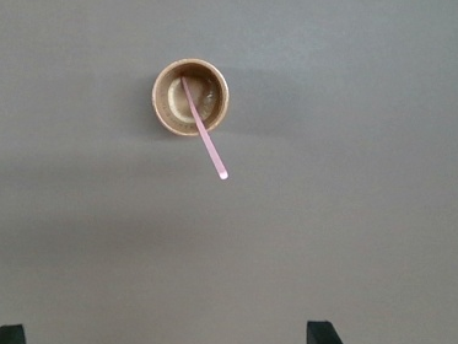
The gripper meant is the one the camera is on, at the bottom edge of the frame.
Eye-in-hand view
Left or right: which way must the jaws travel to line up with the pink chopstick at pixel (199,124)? right
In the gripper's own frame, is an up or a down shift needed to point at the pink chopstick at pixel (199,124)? up
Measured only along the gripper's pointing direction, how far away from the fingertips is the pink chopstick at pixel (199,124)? about 14.2in
